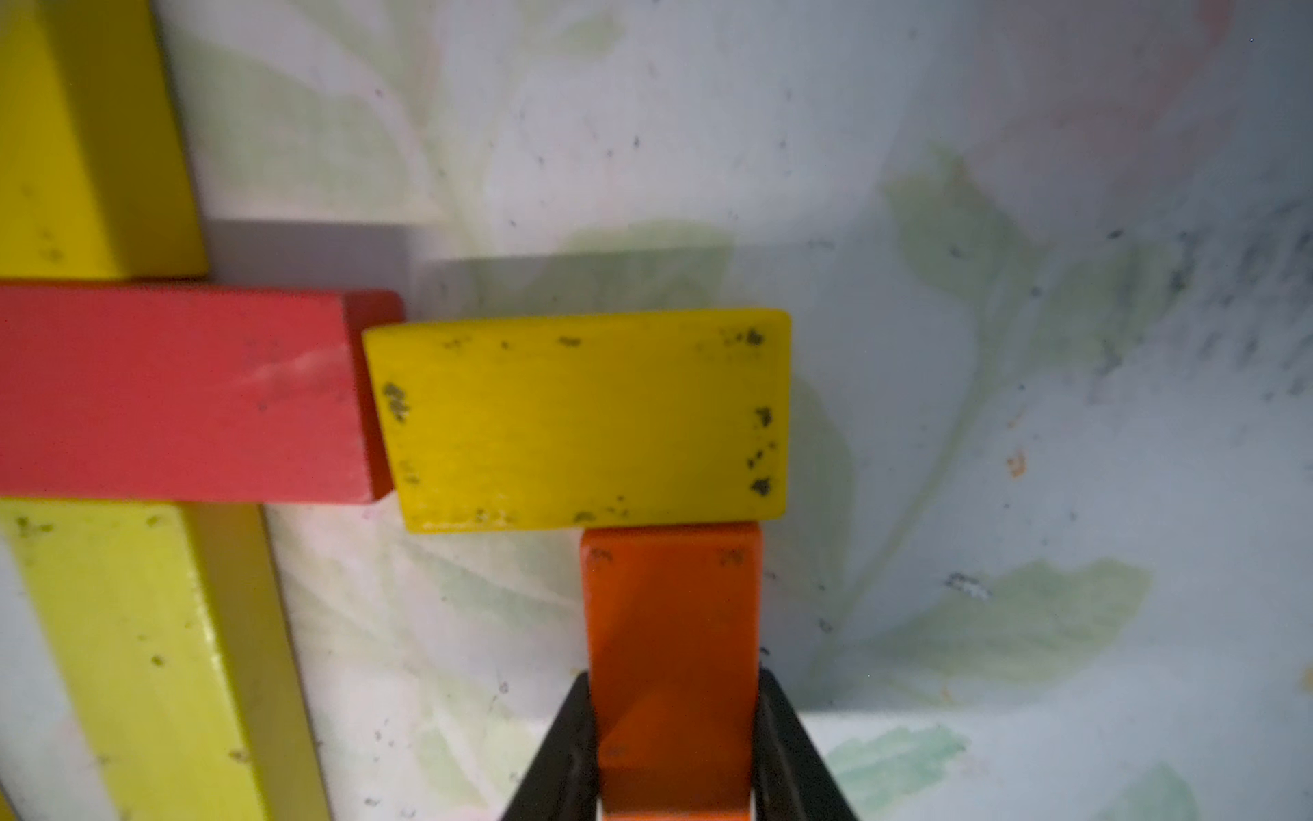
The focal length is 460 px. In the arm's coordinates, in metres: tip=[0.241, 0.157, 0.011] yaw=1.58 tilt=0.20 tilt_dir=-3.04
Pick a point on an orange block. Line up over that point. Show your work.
Orange block: pixel (671, 604)
Going straight down, the gripper lands at: (661, 684)
Gap right in the image ≈ 0.001 m
Gap up in the image ≈ 0.029 m
Image right, in the arm's axes = (cos(yaw), sin(yaw)) = (cos(1.58), sin(1.58)) = (-0.009, 1.000)
Image up, in the arm's axes = (-sin(yaw), cos(yaw)) = (-1.000, -0.009)
Move = gap right × image right + gap up × image up = 0.001 × (-0.009, 1.000) + 0.029 × (-1.000, -0.009) = (-0.029, 0.001) m
New position = tip + move = (0.241, 0.157) + (-0.029, 0.001) = (0.212, 0.158) m
Length of the move = √((-0.029)² + 0.001²) = 0.029 m
Lined up before moving (within 0.02 m)? 0.029 ≥ 0.02, so no
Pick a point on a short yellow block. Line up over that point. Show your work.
Short yellow block: pixel (582, 419)
Going straight down, the gripper lands at: (661, 684)
Gap right in the image ≈ -0.012 m
Gap up in the image ≈ 0.057 m
Image right, in the arm's axes = (cos(yaw), sin(yaw)) = (cos(1.58), sin(1.58)) = (-0.009, 1.000)
Image up, in the arm's axes = (-sin(yaw), cos(yaw)) = (-1.000, -0.009)
Move = gap right × image right + gap up × image up = -0.012 × (-0.009, 1.000) + 0.057 × (-1.000, -0.009) = (-0.057, -0.013) m
New position = tip + move = (0.241, 0.157) + (-0.057, -0.013) = (0.184, 0.144) m
Length of the move = √((-0.057)² + (-0.013)²) = 0.058 m
Lined up before moving (within 0.02 m)? 0.058 ≥ 0.02, so no
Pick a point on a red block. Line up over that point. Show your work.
Red block: pixel (178, 391)
Going straight down, the gripper lands at: (661, 684)
Gap right in the image ≈ -0.069 m
Gap up in the image ≈ 0.061 m
Image right, in the arm's axes = (cos(yaw), sin(yaw)) = (cos(1.58), sin(1.58)) = (-0.009, 1.000)
Image up, in the arm's axes = (-sin(yaw), cos(yaw)) = (-1.000, -0.009)
Move = gap right × image right + gap up × image up = -0.069 × (-0.009, 1.000) + 0.061 × (-1.000, -0.009) = (-0.060, -0.070) m
New position = tip + move = (0.241, 0.157) + (-0.060, -0.070) = (0.181, 0.087) m
Length of the move = √((-0.060)² + (-0.070)²) = 0.092 m
Lined up before moving (within 0.02 m)? 0.092 ≥ 0.02, so no
